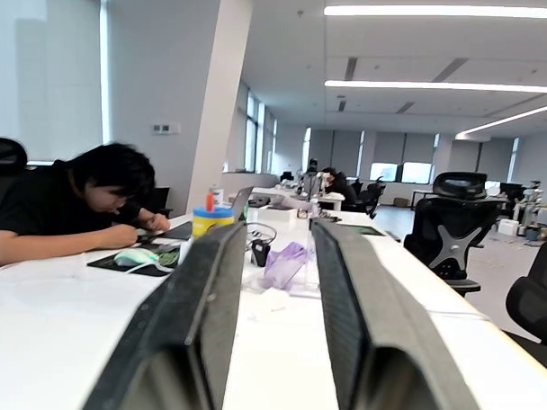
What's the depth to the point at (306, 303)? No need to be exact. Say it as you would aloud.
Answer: sixty-one centimetres
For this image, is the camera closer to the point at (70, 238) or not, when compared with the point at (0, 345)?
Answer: no
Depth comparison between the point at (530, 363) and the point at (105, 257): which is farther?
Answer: the point at (105, 257)
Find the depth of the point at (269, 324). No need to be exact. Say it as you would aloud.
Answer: fifty-two centimetres
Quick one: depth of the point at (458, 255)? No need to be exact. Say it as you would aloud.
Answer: one hundred fifty-one centimetres
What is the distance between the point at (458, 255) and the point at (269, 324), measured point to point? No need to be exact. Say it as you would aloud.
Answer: one hundred forty-three centimetres
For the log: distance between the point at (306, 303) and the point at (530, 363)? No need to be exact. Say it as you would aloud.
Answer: forty centimetres
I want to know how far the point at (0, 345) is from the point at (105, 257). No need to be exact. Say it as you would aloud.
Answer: forty-three centimetres
